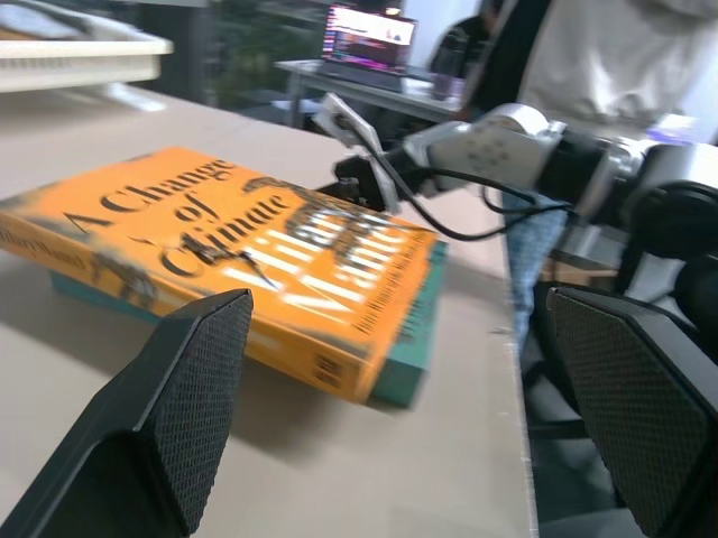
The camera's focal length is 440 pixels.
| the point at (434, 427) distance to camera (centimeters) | 24.9 |
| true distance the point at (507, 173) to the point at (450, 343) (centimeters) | 15.3 |
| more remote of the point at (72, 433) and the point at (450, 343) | point at (450, 343) |
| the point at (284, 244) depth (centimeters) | 26.0 |
